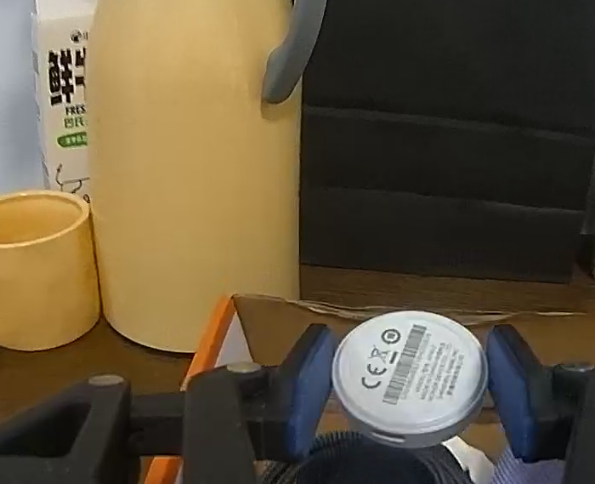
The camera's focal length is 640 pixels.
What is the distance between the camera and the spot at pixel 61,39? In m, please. 0.417
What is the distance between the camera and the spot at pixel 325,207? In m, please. 0.502
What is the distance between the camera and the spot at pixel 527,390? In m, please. 0.106
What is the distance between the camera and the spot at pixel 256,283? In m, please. 0.398
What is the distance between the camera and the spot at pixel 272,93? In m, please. 0.338
